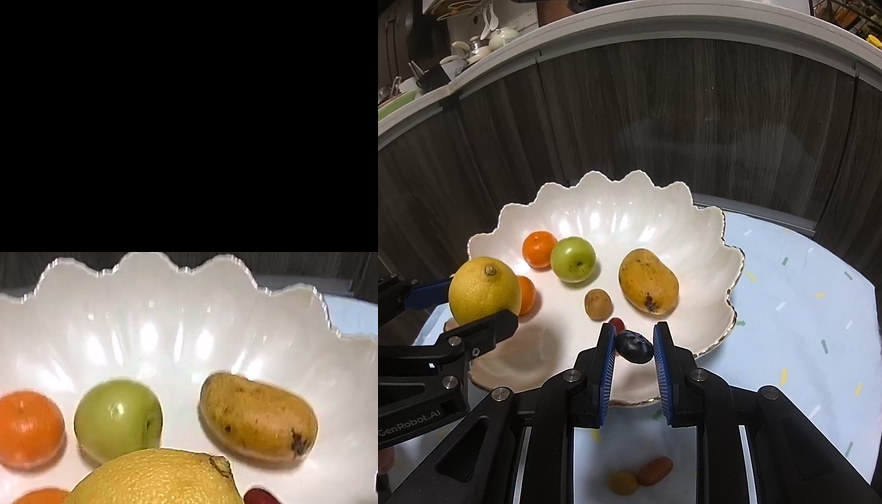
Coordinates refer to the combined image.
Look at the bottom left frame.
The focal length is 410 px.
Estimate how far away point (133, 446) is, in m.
0.21
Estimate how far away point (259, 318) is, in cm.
27.2
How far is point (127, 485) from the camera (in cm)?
10.1
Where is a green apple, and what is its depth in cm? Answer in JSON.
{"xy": [119, 419], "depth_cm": 20.8}
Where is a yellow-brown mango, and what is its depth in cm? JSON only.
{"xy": [258, 417], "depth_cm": 21.8}
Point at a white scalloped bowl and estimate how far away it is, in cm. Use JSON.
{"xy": [148, 300], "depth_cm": 28.1}
